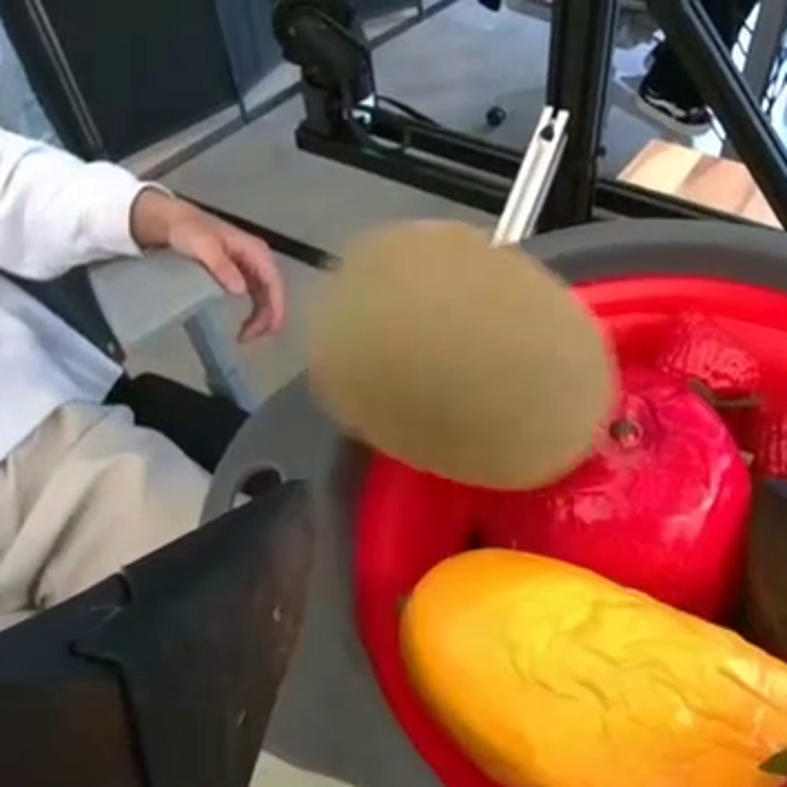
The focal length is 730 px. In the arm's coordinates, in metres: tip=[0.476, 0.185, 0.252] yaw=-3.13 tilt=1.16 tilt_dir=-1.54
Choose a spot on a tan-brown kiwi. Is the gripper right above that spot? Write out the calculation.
Tan-brown kiwi: pixel (464, 377)
Going straight down, the gripper lands at: (547, 620)
Gap right in the picture ≈ -0.015 m
Gap up in the picture ≈ 0.042 m
Picture right, in the arm's axes = (cos(yaw), sin(yaw)) = (cos(-3.13), sin(-3.13)) = (-1.000, -0.012)
Picture up, in the arm's axes = (-sin(yaw), cos(yaw)) = (0.012, -1.000)
Move = gap right × picture right + gap up × picture up = -0.015 × (-1.000, -0.012) + 0.042 × (0.012, -1.000) = (0.016, -0.042) m
Goal = tip + move = (0.476, 0.185) + (0.016, -0.042) = (0.492, 0.143) m
Length of the move = √(0.016² + (-0.042)²) = 0.045 m
Lined up (within 0.02 m)? 0.045 ≥ 0.02, so no
